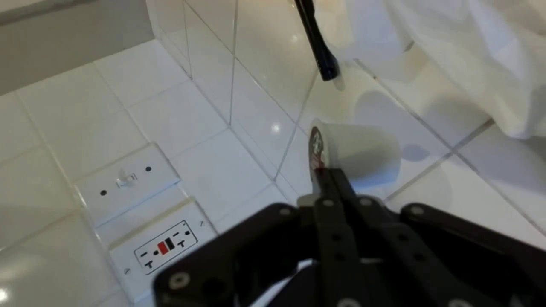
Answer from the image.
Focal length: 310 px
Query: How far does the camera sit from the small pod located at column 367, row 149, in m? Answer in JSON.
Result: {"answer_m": 0.17}
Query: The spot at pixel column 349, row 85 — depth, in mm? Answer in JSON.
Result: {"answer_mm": 230}
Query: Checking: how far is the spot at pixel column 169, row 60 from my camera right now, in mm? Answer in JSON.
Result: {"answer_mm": 522}
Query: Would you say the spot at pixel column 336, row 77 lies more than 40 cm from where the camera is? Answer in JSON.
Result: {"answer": false}
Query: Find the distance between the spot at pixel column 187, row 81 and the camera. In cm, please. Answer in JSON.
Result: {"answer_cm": 50}
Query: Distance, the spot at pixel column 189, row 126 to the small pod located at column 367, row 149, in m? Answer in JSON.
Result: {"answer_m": 0.34}
